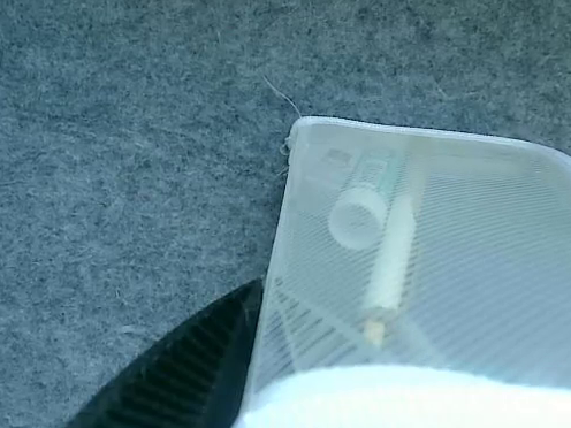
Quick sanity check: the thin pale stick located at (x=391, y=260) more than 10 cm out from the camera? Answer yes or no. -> yes
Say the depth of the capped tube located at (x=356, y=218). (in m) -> 0.240
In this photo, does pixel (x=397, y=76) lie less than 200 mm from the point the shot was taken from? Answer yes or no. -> no
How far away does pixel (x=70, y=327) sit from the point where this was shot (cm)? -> 25.0
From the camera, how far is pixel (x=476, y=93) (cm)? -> 24.5
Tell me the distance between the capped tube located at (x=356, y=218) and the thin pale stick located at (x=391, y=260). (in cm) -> 2.6
